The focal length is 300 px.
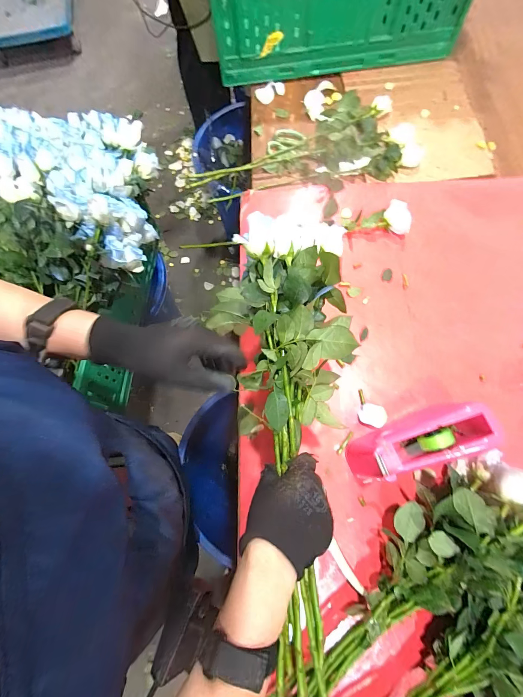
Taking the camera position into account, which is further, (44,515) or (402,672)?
(402,672)

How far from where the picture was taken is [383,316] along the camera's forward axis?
1.928 feet

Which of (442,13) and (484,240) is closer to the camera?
(484,240)

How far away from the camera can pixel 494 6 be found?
86.7cm

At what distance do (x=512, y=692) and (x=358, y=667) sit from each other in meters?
0.188

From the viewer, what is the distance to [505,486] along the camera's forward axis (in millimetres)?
402

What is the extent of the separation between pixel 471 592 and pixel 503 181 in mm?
795

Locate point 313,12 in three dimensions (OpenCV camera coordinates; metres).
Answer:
(0.120, -0.779, 0.695)

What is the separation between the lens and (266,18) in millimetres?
694

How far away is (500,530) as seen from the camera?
386mm

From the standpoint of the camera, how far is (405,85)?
0.767m

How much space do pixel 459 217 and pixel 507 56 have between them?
20.74 inches

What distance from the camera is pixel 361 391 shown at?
0.547 metres

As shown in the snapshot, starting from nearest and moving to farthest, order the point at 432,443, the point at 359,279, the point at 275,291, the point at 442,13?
the point at 275,291
the point at 432,443
the point at 359,279
the point at 442,13

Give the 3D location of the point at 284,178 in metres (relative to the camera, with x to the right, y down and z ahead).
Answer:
(0.055, -0.401, 0.709)

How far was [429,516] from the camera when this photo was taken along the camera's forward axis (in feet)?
1.468

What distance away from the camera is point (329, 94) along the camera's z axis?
77.8 cm

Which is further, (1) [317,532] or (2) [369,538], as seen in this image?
(2) [369,538]

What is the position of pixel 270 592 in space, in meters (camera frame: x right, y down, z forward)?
(0.008, 0.214, 0.263)

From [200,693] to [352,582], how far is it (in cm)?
30.2

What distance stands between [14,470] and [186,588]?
0.675ft

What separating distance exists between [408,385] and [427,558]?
0.871ft

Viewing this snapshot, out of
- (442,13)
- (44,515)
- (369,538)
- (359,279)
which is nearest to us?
(44,515)
